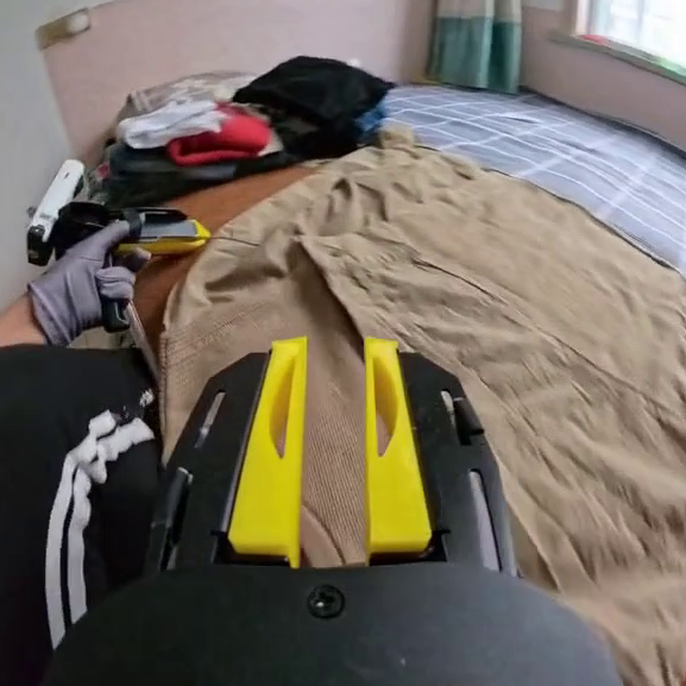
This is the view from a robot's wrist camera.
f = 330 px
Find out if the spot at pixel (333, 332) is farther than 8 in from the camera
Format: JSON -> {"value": true}
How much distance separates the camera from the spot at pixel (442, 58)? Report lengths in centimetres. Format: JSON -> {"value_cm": 180.4}
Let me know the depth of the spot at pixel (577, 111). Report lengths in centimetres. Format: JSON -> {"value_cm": 151.2}
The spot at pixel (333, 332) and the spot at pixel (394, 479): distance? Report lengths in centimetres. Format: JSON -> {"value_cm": 33.6}
